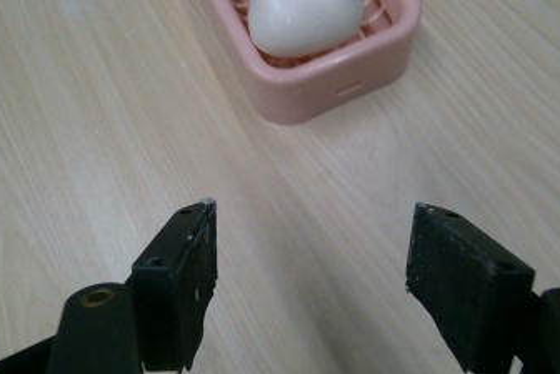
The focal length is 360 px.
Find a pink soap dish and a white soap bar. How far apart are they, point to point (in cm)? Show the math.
Pink soap dish: pixel (297, 87), depth: about 15.7 cm
White soap bar: pixel (299, 29), depth: about 14.9 cm
Offset in the image plane: about 2.2 cm
Depth offset = 15.7 - 14.9 = 0.8 cm
Straight-line distance = sqrt(offset in the image plane^2 + depth offset^2) = sqrt(2.2^2 + 0.8^2) = 2.3 cm
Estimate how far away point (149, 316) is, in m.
0.069
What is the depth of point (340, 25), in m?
0.151
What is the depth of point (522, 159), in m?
0.168
